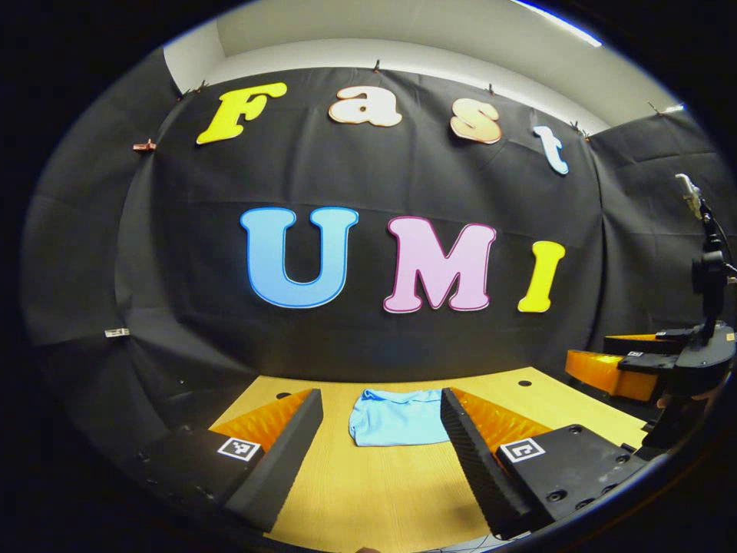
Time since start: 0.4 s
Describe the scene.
A fisheye view shows a pair of black and orange gripper fingers over a wooden table with a light blue cloth on it. Behind the table, a black curtain carries colourful letters spelling "Fast UMI". Another black and orange gripper is visible at the right.
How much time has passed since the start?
0.4 s have passed since the start.
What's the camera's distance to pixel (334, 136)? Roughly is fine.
approx. 64 cm
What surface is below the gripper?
A light wooden table
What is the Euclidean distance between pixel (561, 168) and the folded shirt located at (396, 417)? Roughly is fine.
approx. 118 cm
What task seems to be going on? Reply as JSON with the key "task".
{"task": "handling or folding a piece of cloth"}
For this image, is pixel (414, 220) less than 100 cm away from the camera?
yes
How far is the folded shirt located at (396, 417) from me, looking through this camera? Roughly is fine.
approx. 59 cm
